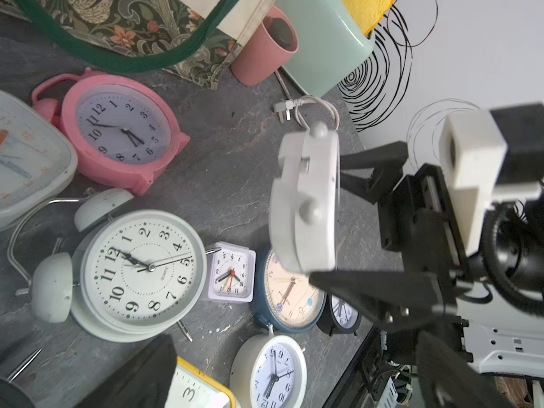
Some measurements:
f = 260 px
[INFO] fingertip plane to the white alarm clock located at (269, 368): 127 millimetres
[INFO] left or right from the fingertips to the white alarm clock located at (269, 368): left
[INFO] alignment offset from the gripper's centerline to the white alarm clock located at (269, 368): left 32 millimetres; down 222 millimetres
